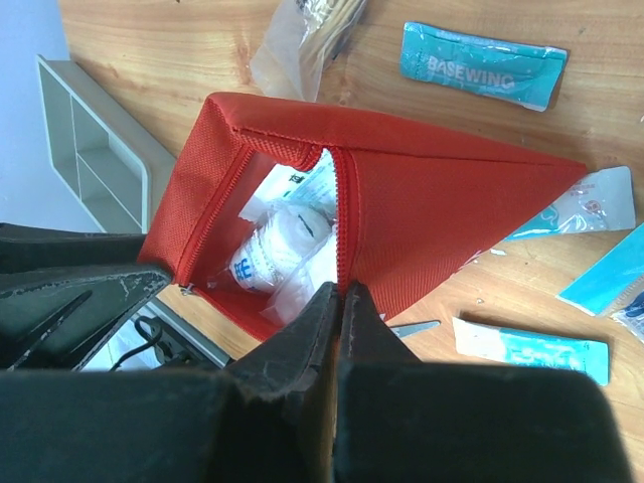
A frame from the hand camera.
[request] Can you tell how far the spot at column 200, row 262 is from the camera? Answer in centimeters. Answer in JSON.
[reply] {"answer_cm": 22.5}
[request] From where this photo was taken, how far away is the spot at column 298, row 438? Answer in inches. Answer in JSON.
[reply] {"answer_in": 2.3}
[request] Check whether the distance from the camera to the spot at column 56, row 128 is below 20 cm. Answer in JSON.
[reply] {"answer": false}
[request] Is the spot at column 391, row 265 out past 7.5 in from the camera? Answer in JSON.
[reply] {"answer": false}
